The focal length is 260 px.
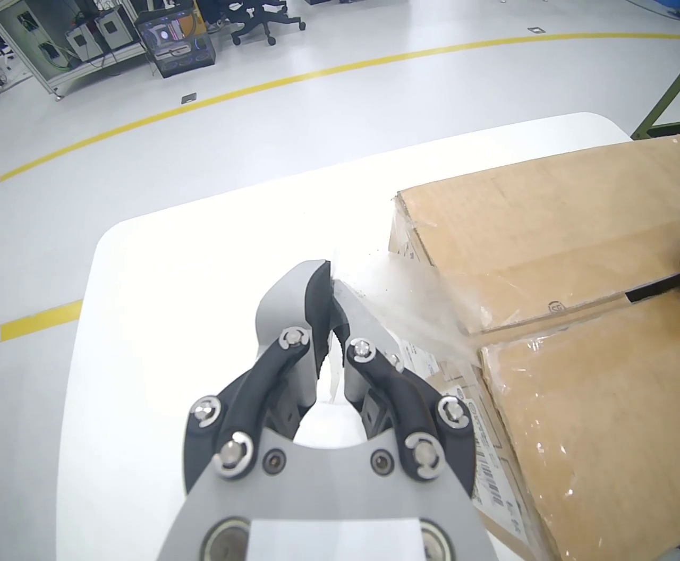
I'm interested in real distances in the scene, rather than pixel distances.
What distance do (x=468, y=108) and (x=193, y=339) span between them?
74.54 inches

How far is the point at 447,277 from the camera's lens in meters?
0.15

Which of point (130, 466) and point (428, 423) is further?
point (130, 466)

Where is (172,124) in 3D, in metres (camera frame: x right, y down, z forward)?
(-1.097, -1.094, 1.674)

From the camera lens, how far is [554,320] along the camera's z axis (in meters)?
0.13

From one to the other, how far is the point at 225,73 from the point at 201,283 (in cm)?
238.8

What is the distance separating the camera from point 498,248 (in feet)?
0.52

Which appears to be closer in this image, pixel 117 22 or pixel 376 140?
pixel 376 140

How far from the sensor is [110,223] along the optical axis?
1.30 meters

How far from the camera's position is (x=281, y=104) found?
1.65m

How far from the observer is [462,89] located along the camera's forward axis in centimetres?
155.8

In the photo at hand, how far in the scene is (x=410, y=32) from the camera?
6.541 feet

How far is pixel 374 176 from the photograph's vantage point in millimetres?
425

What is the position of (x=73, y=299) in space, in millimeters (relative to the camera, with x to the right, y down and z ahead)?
(-1204, 76, 1111)

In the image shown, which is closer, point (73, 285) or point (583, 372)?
point (583, 372)

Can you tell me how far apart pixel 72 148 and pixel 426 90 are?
253.0 cm

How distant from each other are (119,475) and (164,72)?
2893mm

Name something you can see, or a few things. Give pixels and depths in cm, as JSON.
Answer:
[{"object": "cardboard box", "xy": [558, 212], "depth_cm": 16.7}, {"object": "white table", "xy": [187, 266], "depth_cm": 38.3}]
